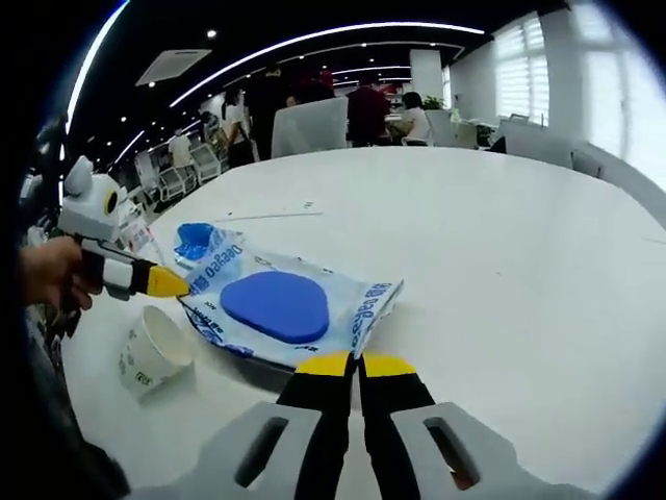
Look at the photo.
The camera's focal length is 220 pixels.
point <429, 153> depth (from camera) - 0.745 m
point <433, 427> observed depth - 0.050 m
far object point <226, 83> vs point <406, 113> - point <226, 83>
point <495, 189> to point <213, 156> straight line - 3.398 m
deeper of point <213, 156> and point <527, 321> - point <213, 156>
measured depth of point <495, 189> - 0.434 m
real distance point <433, 427> to point <406, 113> - 2.841 m
